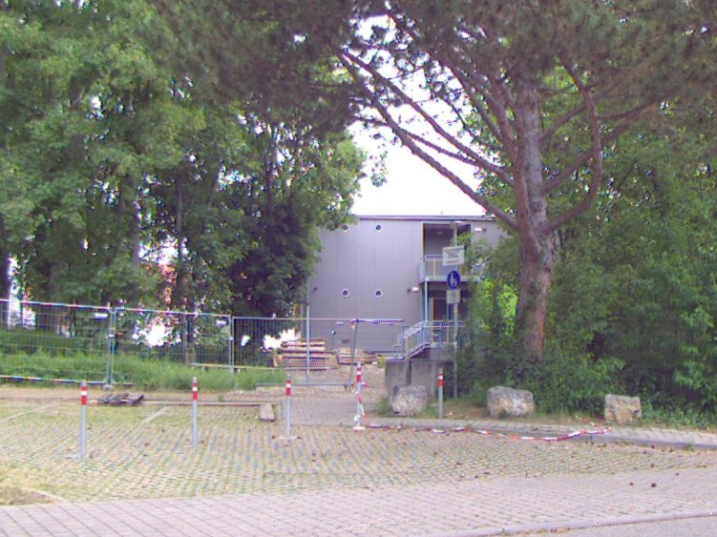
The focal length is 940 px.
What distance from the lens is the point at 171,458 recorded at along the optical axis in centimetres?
1148

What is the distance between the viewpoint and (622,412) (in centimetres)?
1662

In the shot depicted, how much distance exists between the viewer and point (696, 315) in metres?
16.9

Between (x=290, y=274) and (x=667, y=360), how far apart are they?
81.8 ft

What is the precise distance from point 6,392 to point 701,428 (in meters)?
14.1

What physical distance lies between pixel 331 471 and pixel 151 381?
13895mm

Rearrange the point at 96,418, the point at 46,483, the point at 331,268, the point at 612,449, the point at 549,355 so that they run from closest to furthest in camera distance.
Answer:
1. the point at 46,483
2. the point at 612,449
3. the point at 96,418
4. the point at 549,355
5. the point at 331,268

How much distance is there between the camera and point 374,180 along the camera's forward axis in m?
37.6

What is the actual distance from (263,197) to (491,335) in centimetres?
2275

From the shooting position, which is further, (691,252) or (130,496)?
(691,252)

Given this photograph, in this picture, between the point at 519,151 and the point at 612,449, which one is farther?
the point at 519,151

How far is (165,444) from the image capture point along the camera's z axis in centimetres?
1249

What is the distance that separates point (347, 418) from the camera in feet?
51.5

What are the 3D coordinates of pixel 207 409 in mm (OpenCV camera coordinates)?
(-2827, 2540, 17417)

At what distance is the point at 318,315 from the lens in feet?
162

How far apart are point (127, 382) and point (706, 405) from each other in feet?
45.3

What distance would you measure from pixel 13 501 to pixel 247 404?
1024 centimetres

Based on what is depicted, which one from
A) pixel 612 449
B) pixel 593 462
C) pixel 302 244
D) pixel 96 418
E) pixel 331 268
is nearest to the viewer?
pixel 593 462

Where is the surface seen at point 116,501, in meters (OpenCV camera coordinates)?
(-2.18, 2.02, 8.33)

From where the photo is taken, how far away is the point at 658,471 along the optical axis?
11208mm

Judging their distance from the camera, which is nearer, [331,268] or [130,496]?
[130,496]

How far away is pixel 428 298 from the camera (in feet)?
161

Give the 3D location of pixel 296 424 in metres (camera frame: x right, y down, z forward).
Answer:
(-0.99, 2.42, 14.95)
